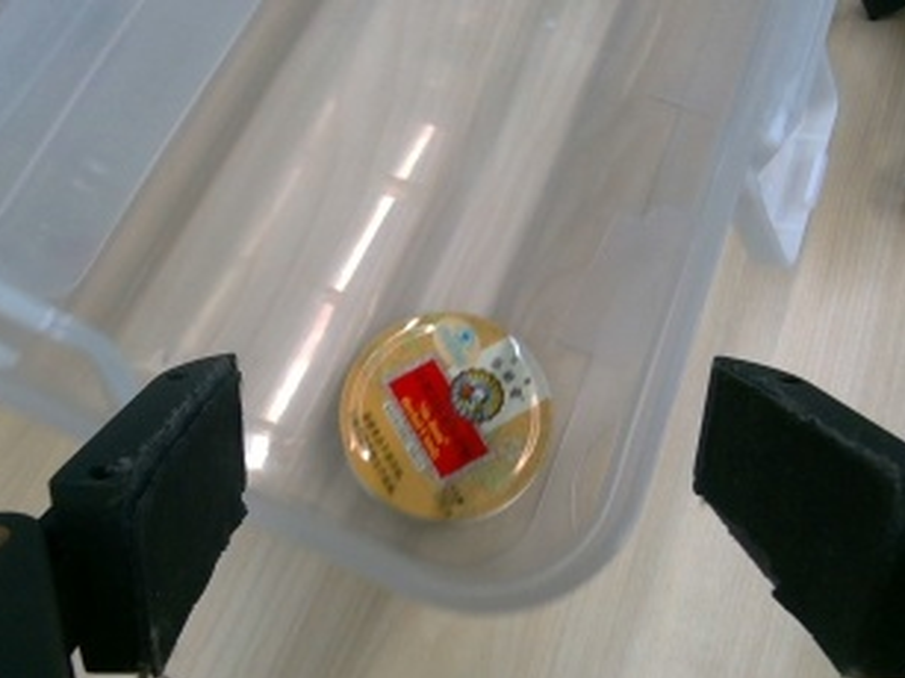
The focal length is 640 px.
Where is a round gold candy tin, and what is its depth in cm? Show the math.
Pixel: (443, 417)
Edge pixels: (340, 415), (549, 415)
Size in the image = 549 - 340 = 209 px
Actual size ≈ 7.0 cm
Distance = focal length * actual size / size in the image = 640 * 7.0 / 209 = 21.4 cm
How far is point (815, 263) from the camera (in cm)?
25.2
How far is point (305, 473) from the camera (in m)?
0.232
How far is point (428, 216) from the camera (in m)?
0.263
